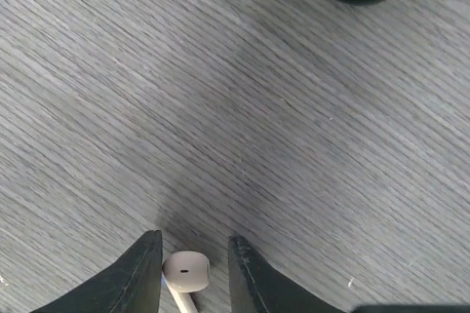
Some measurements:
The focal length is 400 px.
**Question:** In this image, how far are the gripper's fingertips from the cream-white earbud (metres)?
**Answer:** The gap from the gripper tips to the cream-white earbud is around 0.009 meters.

